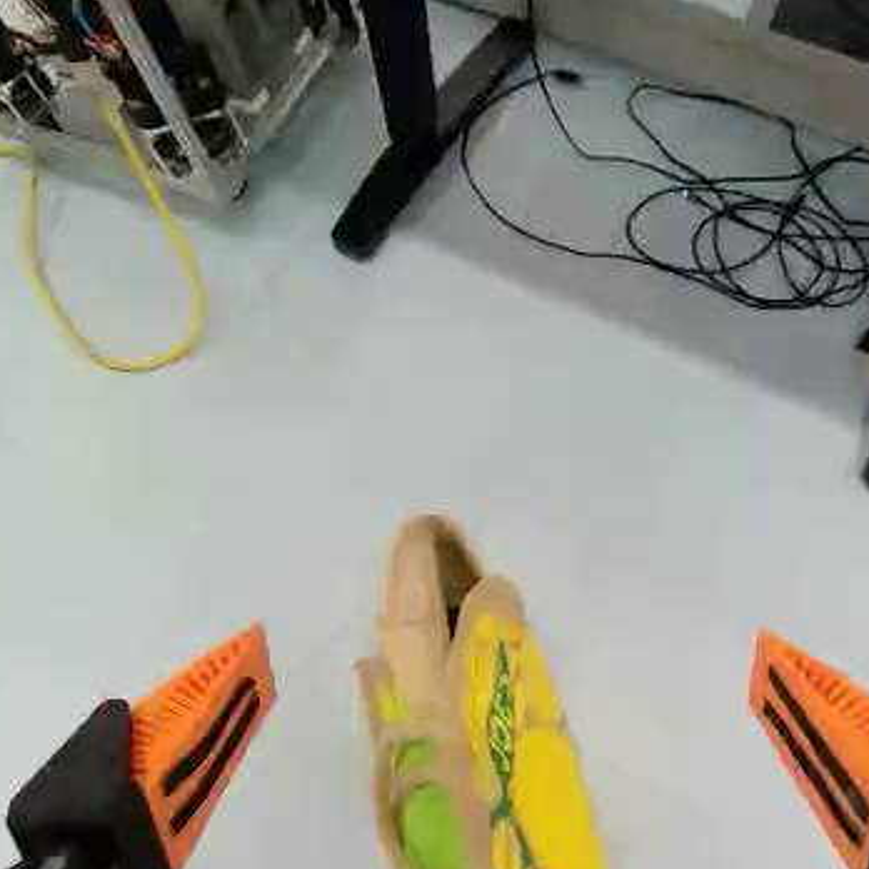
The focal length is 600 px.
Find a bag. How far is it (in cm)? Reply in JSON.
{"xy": [480, 802], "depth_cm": 46.0}
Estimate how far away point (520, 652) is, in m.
0.644
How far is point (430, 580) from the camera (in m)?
0.513
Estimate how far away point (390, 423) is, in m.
0.866
